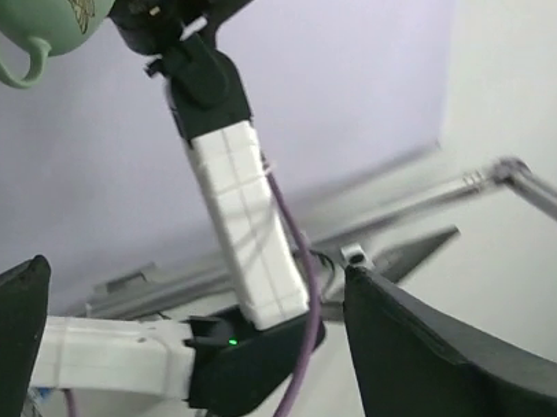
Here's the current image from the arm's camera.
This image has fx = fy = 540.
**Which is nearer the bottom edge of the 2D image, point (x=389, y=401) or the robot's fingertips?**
point (x=389, y=401)

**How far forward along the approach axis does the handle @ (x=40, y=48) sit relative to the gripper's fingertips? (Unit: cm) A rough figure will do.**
15 centimetres

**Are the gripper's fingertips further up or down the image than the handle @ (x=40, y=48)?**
down

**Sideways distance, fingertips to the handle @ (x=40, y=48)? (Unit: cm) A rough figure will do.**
8 centimetres to the left

